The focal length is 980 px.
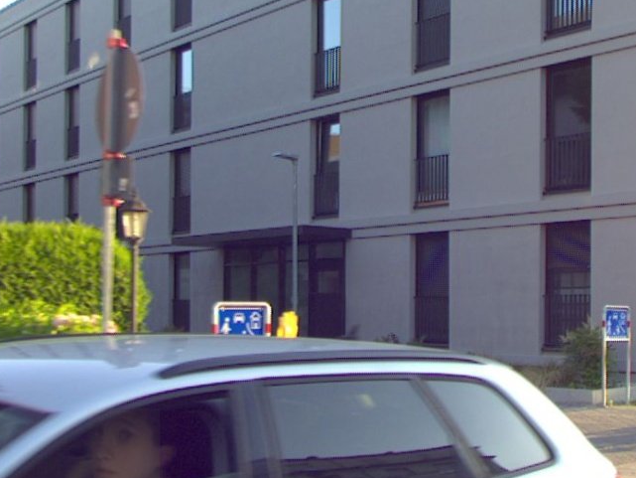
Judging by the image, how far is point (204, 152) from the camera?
2773 cm

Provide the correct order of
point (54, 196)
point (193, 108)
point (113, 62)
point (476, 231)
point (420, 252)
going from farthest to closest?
point (54, 196), point (193, 108), point (420, 252), point (476, 231), point (113, 62)

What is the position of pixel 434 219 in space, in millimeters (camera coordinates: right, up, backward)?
(2466, 396, -20922)

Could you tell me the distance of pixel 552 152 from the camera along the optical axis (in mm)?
18863

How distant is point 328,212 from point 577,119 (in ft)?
20.0

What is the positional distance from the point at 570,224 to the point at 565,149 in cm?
136

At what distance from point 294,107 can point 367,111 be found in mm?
2659

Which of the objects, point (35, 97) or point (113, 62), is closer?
point (113, 62)

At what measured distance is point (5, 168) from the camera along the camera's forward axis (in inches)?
1506

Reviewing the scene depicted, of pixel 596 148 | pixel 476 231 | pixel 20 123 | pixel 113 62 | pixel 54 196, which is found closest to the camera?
pixel 113 62

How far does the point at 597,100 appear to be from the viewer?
710 inches

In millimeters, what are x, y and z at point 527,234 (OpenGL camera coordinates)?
(4048, 88, -19088)

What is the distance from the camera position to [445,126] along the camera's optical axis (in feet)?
70.5

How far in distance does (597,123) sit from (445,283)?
475cm

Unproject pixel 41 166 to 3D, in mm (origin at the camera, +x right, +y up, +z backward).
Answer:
(-9909, 2455, -35559)

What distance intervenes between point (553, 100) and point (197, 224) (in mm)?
11944

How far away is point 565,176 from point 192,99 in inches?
508

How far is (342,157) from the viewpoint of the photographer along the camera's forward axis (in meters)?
23.3

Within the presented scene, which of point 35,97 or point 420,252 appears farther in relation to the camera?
point 35,97

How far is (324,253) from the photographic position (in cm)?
2593

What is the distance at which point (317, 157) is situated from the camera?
24331 mm

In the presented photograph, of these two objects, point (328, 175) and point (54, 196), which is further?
point (54, 196)

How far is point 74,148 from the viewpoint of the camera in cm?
3413
